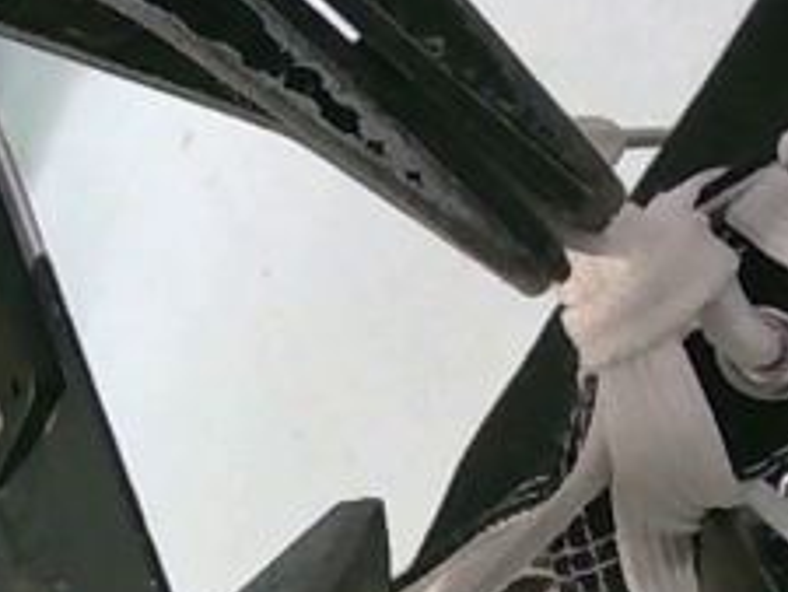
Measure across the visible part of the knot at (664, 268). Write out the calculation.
Physical size ≈ 1.6 cm
Opposite edges: (564, 317), (722, 241)
Size in pixels = sqrt((722 - 564)^2 + (317 - 241)^2) = 175 px
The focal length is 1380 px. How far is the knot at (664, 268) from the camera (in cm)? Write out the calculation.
Distance from the camera = focal length * physical size / size in pixels = 1380 * 1.6 / 175 = 12.6 cm
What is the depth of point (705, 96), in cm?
17.9
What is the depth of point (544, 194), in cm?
11.7
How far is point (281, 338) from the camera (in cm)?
32.7
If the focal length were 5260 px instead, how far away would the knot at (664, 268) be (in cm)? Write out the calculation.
Distance from the camera = focal length * physical size / size in pixels = 5260 * 1.6 / 175 = 48.1 cm
